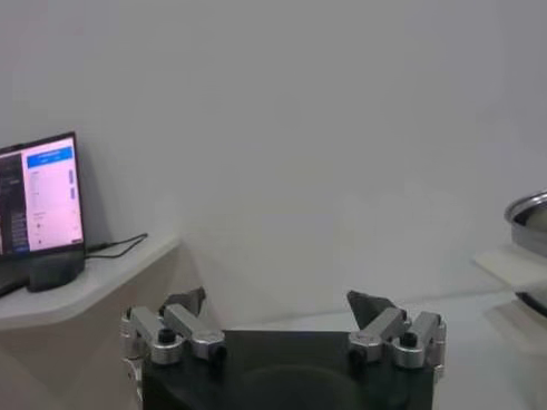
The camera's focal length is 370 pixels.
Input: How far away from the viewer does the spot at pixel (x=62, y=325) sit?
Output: 0.822 m
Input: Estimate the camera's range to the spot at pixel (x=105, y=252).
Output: 0.692 m
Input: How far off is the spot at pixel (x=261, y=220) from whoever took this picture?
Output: 0.715 m
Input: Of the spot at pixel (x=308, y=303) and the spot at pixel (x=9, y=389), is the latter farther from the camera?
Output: yes
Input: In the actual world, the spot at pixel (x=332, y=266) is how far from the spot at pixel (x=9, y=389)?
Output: 0.857 m
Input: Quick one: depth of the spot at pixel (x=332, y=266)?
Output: 0.704 m
